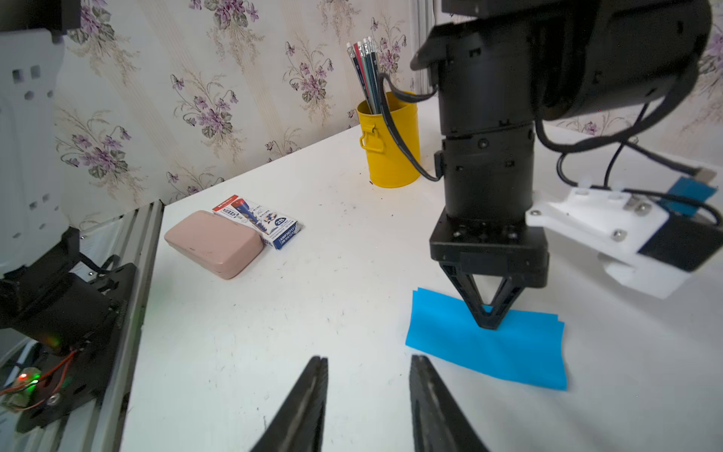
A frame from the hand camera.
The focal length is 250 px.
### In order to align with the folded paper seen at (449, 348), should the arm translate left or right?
Right

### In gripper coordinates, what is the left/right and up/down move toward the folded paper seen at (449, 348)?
Right: 2.9 inches, down: 4.1 inches

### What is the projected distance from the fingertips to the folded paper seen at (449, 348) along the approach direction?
Roughly 3.7 inches

